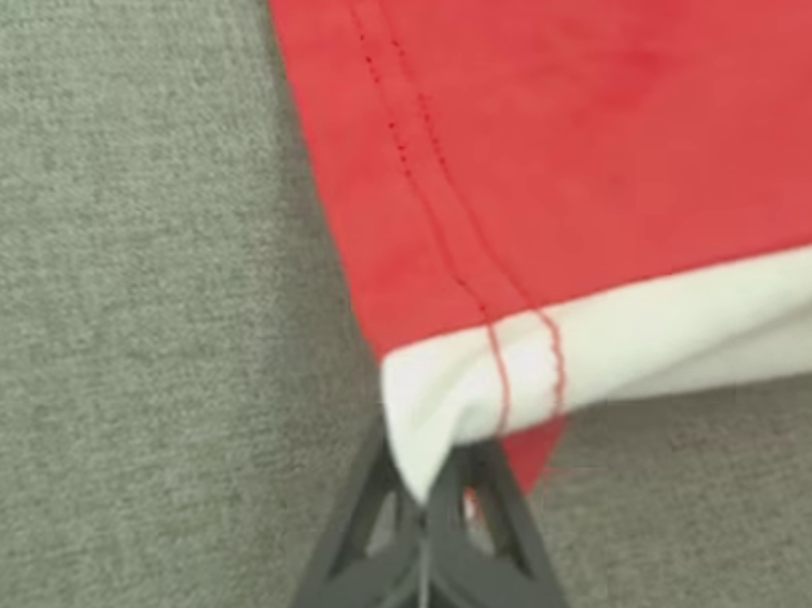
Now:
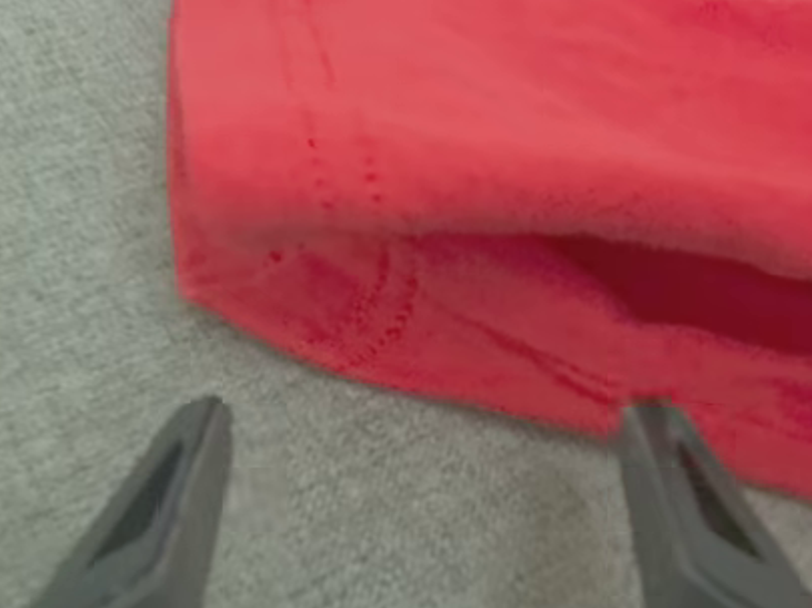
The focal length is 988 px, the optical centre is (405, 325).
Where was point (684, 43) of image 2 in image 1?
out of view
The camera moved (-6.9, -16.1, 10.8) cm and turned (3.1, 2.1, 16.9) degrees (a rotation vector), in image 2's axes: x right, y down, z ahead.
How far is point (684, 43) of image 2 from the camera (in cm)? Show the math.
Same point in image 1: out of view, so can't triangulate
Depth ≈ 14.9 cm
